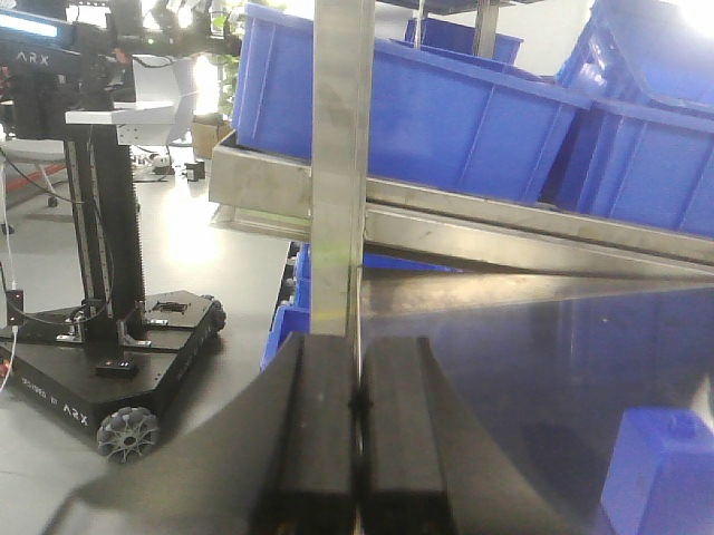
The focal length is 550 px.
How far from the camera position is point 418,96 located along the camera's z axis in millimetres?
705

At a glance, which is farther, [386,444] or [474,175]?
[474,175]

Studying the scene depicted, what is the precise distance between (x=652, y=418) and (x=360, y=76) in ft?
1.349

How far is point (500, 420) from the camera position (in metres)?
0.399

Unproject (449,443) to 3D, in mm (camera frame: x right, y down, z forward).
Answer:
(15, 29, 80)

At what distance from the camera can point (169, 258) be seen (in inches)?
97.65

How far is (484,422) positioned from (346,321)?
30.2 cm

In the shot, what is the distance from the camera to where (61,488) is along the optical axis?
1.282 m

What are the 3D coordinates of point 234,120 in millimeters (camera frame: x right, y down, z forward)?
(-138, -154, 696)

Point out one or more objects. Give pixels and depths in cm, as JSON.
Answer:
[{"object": "black wheeled stand", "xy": [102, 336], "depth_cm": 159.0}]

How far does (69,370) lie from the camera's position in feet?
4.919

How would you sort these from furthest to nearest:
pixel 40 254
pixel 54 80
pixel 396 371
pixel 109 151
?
pixel 40 254 > pixel 109 151 > pixel 54 80 > pixel 396 371

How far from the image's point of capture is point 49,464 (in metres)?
1.362

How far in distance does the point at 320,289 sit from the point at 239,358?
1189 millimetres

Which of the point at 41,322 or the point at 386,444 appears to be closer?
the point at 386,444

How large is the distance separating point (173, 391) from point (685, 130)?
138.9 centimetres

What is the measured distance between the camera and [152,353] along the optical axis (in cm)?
159.7

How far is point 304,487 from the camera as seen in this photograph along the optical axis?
0.073 m
